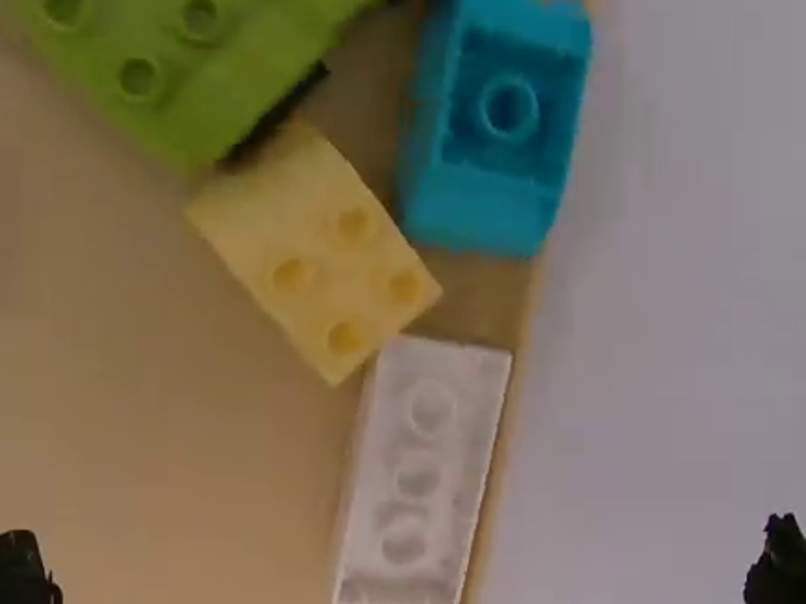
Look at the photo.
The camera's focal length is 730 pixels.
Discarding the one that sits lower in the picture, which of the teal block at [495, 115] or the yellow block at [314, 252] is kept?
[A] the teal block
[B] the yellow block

[A] the teal block

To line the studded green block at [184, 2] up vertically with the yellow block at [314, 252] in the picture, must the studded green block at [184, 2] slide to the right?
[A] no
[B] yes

[B] yes

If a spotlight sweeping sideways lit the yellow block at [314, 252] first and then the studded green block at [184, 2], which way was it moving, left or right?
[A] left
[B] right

[A] left

